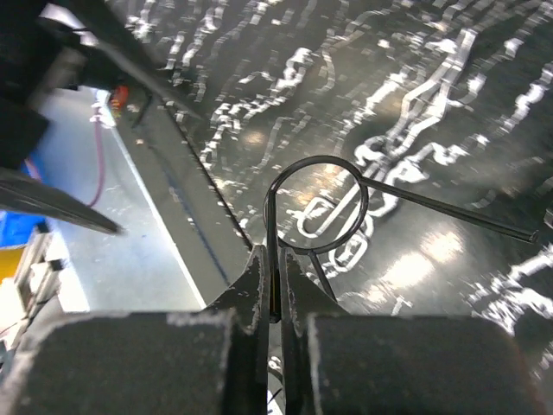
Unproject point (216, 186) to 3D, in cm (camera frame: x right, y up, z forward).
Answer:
(-8.6, 3.4, 45.8)

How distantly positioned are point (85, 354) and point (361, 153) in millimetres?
323

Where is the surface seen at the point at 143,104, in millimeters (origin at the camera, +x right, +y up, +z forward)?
(-217, 171, 537)

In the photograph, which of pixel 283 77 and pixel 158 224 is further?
pixel 158 224

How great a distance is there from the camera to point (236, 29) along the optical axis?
41.8 centimetres

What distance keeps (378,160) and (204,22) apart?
31.1 centimetres

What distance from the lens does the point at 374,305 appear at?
33.3cm

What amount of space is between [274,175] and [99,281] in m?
0.483

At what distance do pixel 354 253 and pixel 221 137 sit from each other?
23.1 centimetres

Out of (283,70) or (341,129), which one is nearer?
(341,129)

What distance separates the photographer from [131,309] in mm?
604

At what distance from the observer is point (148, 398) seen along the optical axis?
3.1 cm

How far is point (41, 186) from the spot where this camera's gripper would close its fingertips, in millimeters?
160

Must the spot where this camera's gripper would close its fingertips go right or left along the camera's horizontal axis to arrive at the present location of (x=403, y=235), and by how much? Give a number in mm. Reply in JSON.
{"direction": "right", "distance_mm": 116}

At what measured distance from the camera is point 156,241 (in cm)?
54.2

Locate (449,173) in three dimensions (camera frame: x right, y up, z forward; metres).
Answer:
(0.144, 0.032, 0.285)

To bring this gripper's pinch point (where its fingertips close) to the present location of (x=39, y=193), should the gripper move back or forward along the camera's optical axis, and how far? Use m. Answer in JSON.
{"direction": "forward", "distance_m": 0.046}

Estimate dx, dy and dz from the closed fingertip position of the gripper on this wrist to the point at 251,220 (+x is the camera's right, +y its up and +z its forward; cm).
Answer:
(-3.3, 0.7, 27.3)

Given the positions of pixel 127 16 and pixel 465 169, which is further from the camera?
pixel 127 16

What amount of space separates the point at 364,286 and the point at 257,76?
0.269 meters

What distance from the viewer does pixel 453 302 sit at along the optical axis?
11.43 inches

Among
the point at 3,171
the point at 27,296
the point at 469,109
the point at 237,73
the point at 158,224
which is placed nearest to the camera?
the point at 3,171

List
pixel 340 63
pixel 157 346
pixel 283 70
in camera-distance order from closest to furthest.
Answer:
pixel 157 346 → pixel 340 63 → pixel 283 70

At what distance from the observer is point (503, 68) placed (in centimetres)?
25.9

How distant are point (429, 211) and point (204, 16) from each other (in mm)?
382

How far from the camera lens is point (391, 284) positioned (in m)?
0.321

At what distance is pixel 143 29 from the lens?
1.754ft
